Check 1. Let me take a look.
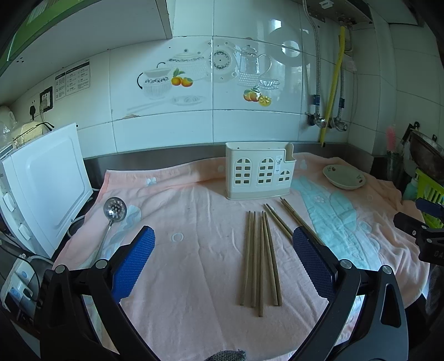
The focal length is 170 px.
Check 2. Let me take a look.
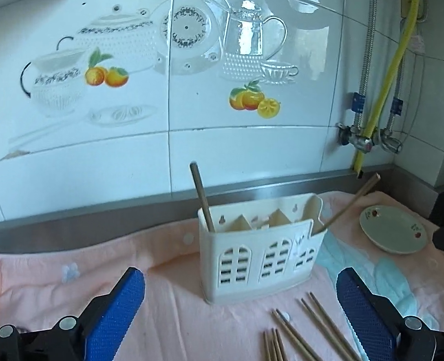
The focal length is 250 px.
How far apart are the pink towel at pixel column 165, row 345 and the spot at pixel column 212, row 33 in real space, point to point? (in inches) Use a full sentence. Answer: Going straight from the pink towel at pixel column 165, row 345 to the spot at pixel column 212, row 33 covers 17.9 inches.
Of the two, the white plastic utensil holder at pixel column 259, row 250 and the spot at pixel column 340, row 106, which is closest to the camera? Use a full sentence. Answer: Looking at the white plastic utensil holder at pixel column 259, row 250 and the spot at pixel column 340, row 106, what sits nearer the lens is the white plastic utensil holder at pixel column 259, row 250.
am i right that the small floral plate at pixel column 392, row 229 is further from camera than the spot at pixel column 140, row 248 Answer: Yes
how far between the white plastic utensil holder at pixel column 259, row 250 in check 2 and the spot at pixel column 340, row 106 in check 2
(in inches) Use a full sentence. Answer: Measured in 3D, the distance from the white plastic utensil holder at pixel column 259, row 250 in check 2 to the spot at pixel column 340, row 106 in check 2 is 14.5 inches.
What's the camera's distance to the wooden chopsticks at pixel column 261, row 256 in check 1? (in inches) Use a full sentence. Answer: The wooden chopsticks at pixel column 261, row 256 in check 1 sits 11.4 inches from the camera.
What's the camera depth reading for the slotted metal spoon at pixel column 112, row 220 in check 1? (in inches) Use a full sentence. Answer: The slotted metal spoon at pixel column 112, row 220 in check 1 has a depth from the camera of 13.9 inches.
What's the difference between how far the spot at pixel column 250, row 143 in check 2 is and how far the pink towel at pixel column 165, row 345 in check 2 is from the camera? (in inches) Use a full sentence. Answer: How much farther the spot at pixel column 250, row 143 in check 2 is than the pink towel at pixel column 165, row 345 in check 2 from the camera: 6.6 inches.
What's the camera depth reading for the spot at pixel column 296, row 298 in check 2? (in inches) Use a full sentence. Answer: Seen from the camera, the spot at pixel column 296, row 298 in check 2 lies at a depth of 14.4 inches.
